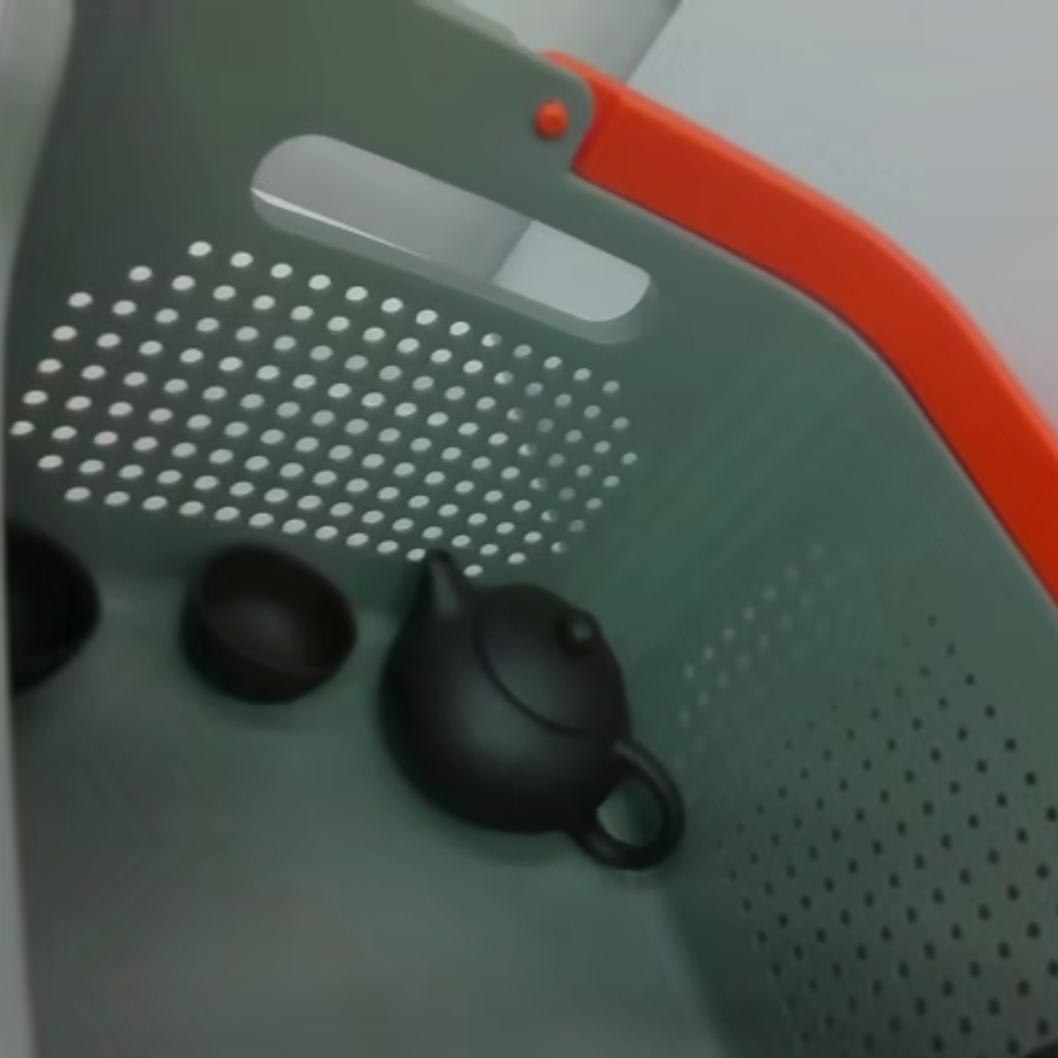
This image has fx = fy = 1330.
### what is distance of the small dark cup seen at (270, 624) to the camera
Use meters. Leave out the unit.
0.365

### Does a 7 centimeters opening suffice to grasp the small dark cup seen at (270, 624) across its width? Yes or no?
Yes.

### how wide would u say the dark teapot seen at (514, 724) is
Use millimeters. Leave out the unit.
85

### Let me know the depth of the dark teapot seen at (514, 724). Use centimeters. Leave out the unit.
36.3

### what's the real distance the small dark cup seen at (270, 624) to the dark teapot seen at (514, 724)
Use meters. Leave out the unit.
0.072

